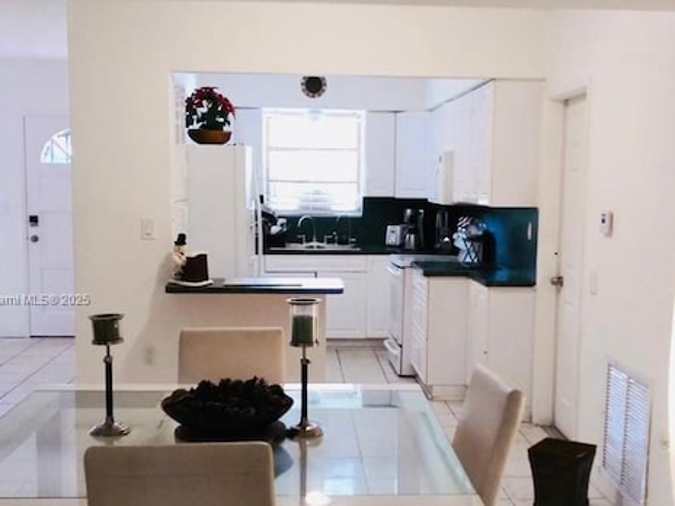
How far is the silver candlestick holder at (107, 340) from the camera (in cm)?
253.5
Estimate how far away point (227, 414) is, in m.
2.453
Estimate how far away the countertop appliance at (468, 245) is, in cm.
680.1
